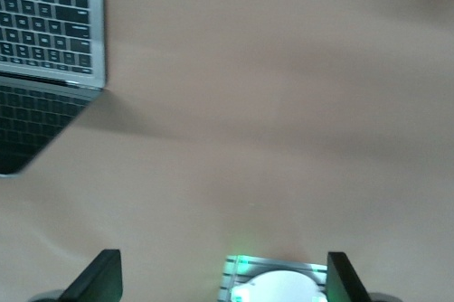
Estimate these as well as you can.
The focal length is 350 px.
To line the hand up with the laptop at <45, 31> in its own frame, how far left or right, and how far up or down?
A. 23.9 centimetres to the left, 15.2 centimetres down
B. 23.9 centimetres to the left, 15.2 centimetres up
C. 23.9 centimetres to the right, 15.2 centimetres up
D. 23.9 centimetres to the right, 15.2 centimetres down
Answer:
B. 23.9 centimetres to the left, 15.2 centimetres up
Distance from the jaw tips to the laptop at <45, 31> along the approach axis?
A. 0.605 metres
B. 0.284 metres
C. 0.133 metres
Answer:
B. 0.284 metres
